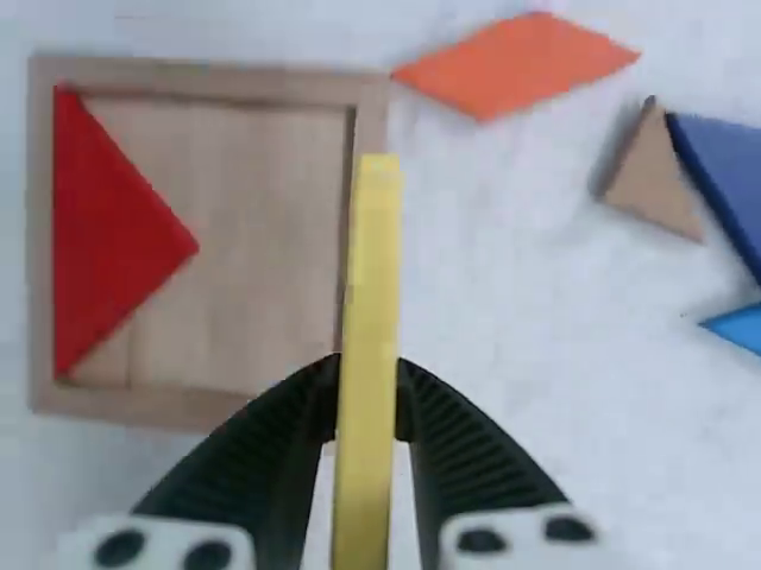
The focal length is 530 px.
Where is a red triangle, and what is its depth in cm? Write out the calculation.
Pixel: (108, 225)
Opposite edges: (52, 233), (190, 233)
Size in the image = 190 - 52 = 138 px
Physical size ~ 4.7 cm
Depth = focal length * physical size / size in the image = 530 * 4.7 / 138 = 18.1 cm
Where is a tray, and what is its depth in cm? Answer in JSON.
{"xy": [201, 77], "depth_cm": 17.0}
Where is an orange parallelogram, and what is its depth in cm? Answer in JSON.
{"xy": [519, 61], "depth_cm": 16.5}
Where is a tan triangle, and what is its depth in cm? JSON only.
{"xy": [654, 177], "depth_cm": 16.6}
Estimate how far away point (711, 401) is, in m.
0.18
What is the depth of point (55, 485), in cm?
20.6
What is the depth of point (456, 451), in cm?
9.5
